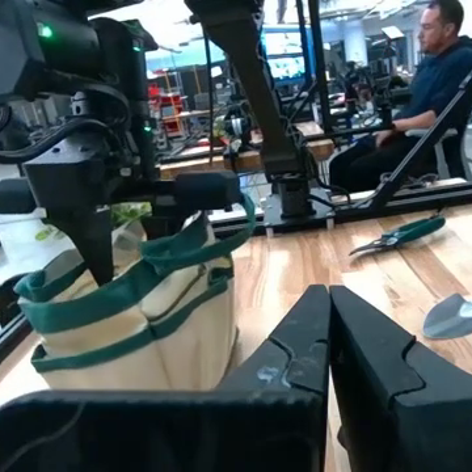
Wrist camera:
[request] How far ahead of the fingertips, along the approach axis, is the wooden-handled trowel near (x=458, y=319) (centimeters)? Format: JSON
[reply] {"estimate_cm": 30.2}
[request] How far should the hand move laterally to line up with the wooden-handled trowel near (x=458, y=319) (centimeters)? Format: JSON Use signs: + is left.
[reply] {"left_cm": -16.9}
